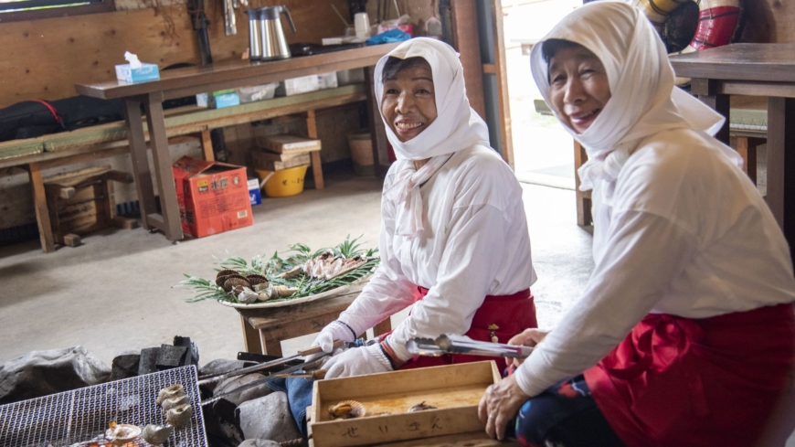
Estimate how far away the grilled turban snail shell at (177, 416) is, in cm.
203.5
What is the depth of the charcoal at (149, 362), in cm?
260.7
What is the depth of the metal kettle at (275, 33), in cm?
551.2
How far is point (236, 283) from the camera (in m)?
2.648
